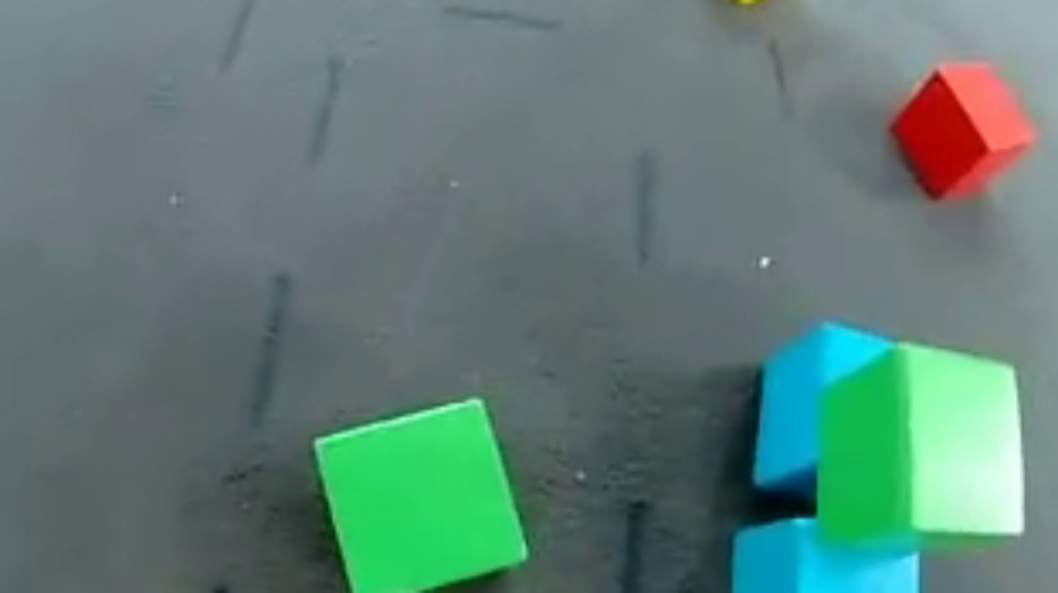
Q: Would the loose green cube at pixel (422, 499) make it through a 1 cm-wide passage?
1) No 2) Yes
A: 1
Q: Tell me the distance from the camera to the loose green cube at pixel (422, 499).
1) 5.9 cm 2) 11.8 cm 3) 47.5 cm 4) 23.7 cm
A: 2
